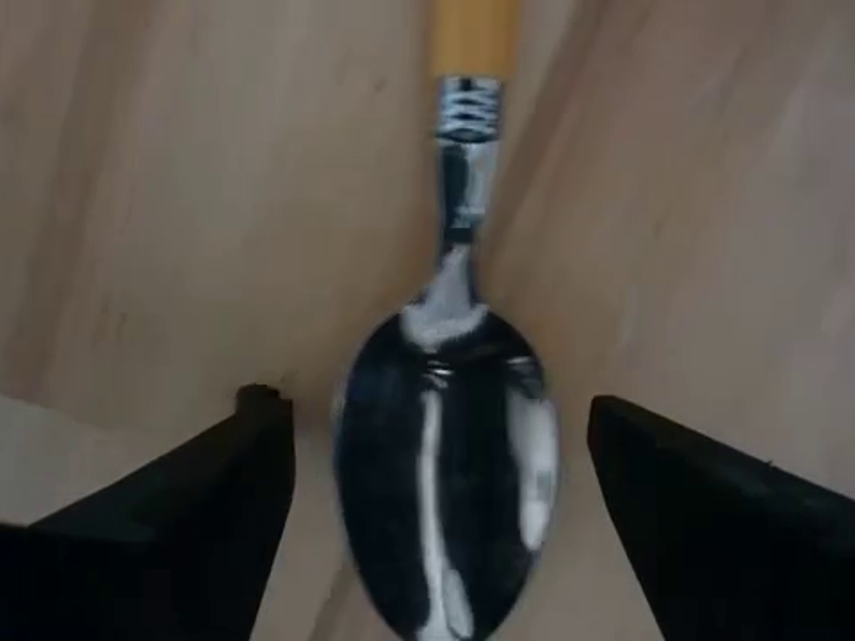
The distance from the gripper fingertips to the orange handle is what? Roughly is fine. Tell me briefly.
About 70 millimeters straight-line.
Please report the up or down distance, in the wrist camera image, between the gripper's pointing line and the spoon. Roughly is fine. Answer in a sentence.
Go 4 millimeters up.
